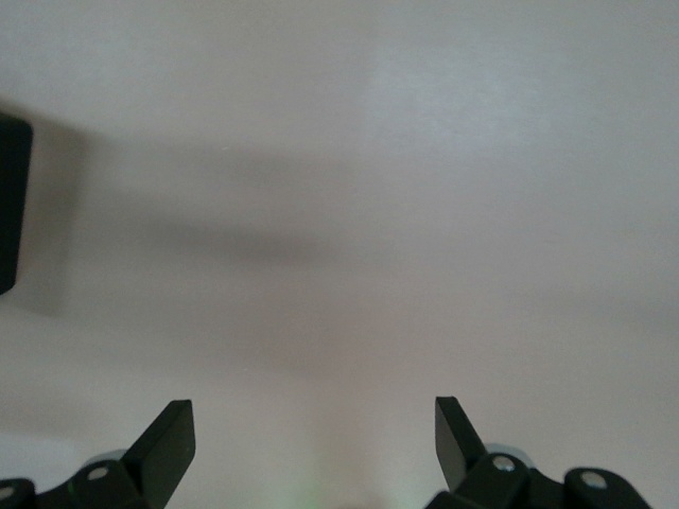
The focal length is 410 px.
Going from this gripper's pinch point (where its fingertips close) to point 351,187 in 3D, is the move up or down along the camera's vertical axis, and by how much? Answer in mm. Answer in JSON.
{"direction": "up", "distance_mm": 139}

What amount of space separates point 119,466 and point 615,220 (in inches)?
21.05

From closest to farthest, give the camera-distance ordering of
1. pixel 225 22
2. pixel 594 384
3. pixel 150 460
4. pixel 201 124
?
1. pixel 150 460
2. pixel 225 22
3. pixel 201 124
4. pixel 594 384

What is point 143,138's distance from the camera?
1.534 feet

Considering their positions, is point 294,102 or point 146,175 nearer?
point 294,102

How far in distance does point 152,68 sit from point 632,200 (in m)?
0.559

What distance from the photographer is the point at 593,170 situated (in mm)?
458

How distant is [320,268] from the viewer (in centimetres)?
50.7

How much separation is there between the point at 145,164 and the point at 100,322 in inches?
8.92

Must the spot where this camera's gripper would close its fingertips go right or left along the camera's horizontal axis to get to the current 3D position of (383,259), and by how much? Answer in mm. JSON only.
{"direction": "right", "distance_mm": 61}

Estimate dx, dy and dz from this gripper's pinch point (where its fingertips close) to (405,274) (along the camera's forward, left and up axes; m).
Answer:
(0.340, -0.089, 0.038)

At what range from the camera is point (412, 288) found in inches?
20.06

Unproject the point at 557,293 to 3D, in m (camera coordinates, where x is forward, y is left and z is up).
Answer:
(0.504, -0.266, -0.046)

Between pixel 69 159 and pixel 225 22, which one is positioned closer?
pixel 225 22

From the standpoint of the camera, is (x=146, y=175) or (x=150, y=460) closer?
(x=150, y=460)

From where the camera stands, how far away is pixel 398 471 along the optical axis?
597 mm

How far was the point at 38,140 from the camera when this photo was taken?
473 mm

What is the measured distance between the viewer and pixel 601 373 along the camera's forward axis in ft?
1.753

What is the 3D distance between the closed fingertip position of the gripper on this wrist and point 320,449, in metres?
0.480

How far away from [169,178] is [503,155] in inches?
15.15

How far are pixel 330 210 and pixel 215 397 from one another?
12.24 inches

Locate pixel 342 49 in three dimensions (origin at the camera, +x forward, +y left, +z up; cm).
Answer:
(43.2, 0.0, 21.9)

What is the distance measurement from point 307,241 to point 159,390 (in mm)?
307

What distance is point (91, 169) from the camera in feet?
1.578

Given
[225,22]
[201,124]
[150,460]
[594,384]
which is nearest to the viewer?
[150,460]

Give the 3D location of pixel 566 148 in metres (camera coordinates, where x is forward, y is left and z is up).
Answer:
(0.452, -0.248, 0.119)

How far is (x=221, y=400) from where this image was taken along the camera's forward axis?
22.52 inches
